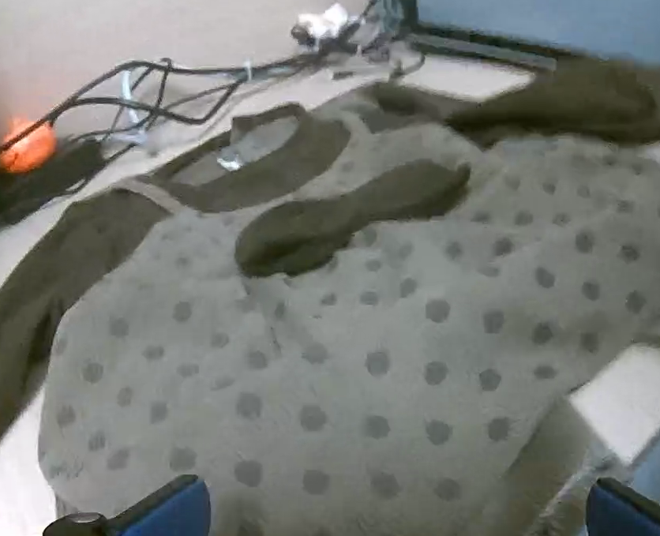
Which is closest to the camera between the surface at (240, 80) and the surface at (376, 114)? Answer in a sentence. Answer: Of the two, the surface at (240, 80) and the surface at (376, 114), the one nearest the camera is the surface at (376, 114).
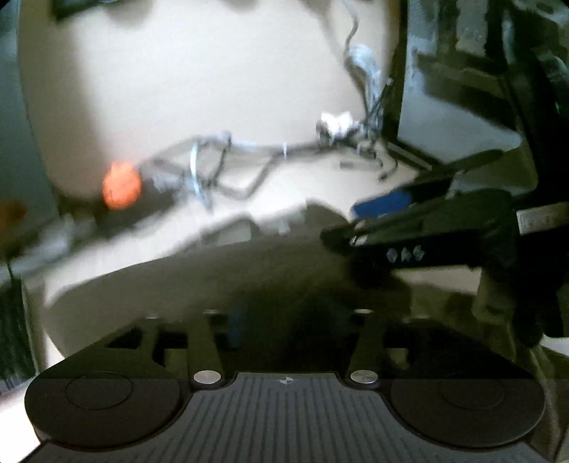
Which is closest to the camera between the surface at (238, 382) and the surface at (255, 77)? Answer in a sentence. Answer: Of the two, the surface at (238, 382) and the surface at (255, 77), the one nearest the camera is the surface at (238, 382).
